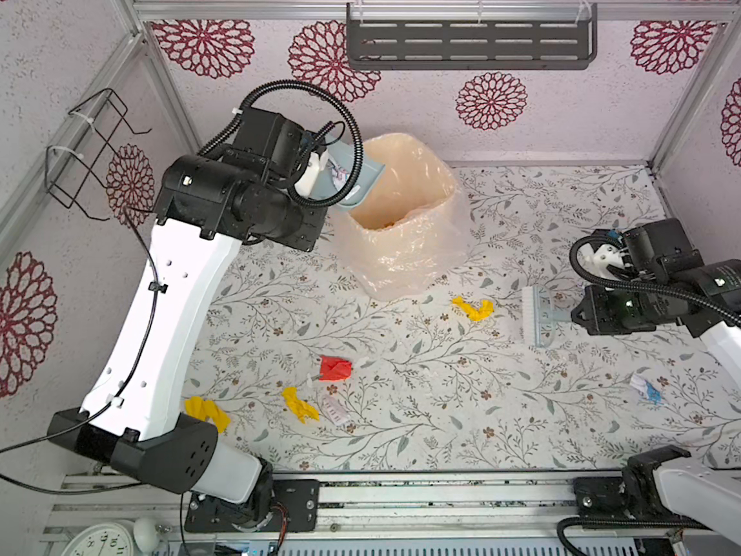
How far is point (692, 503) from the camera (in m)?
0.589
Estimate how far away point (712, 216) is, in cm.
108.8
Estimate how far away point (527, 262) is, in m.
1.059
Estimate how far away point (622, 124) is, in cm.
120.5
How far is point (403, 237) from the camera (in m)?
0.785
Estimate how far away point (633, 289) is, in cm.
61.7
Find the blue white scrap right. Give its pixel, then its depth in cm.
(642, 385), 87.3 cm
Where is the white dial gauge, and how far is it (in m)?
(108, 538), 0.694 m
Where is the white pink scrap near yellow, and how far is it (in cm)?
(334, 408), 85.2 cm
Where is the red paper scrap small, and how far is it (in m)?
(330, 368), 0.891 m
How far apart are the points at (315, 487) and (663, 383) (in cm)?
64.4
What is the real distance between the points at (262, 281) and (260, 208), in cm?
60.1
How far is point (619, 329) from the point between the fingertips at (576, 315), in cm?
10.4
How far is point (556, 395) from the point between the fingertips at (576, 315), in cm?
21.5
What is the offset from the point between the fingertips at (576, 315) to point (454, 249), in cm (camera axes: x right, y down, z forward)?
-18.1, -9.5, 9.0
